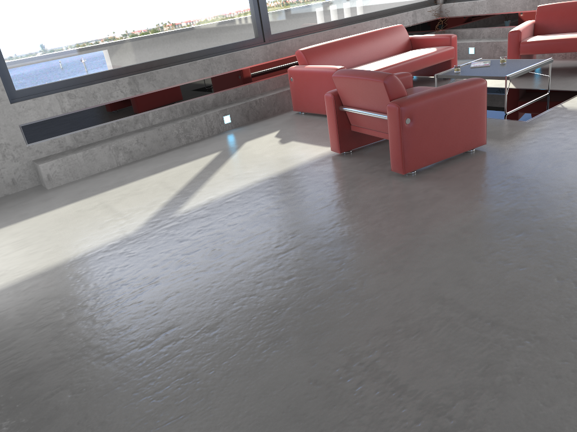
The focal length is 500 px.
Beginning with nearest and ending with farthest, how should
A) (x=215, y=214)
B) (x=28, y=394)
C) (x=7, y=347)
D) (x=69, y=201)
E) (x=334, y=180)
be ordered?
1. (x=28, y=394)
2. (x=7, y=347)
3. (x=215, y=214)
4. (x=334, y=180)
5. (x=69, y=201)

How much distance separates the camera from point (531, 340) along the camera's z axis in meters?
2.32

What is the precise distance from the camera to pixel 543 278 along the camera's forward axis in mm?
2749

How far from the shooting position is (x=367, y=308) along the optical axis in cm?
274

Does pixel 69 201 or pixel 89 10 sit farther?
pixel 89 10

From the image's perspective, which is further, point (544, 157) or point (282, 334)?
point (544, 157)

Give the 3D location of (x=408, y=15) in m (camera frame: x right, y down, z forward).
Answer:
(2.22, -3.72, 9.26)

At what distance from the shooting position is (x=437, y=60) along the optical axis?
741 cm

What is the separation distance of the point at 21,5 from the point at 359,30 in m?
5.24

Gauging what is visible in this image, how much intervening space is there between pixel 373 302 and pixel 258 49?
557 centimetres

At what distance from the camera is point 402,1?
365 inches

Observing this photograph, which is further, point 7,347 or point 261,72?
point 261,72

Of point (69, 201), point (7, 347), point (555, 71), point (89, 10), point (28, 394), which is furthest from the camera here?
point (555, 71)

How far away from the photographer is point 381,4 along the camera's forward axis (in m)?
8.97

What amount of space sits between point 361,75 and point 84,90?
350 centimetres

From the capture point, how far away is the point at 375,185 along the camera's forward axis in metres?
4.34

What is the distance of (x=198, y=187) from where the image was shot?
16.4 ft

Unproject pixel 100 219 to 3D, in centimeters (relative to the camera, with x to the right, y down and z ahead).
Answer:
(-174, 3, 460)

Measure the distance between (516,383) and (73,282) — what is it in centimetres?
288

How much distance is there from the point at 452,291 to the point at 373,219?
1.08 m

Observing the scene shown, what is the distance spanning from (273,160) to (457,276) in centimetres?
295

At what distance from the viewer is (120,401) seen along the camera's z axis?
237 cm

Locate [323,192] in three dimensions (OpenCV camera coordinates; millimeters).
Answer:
(308, -205, 4375)
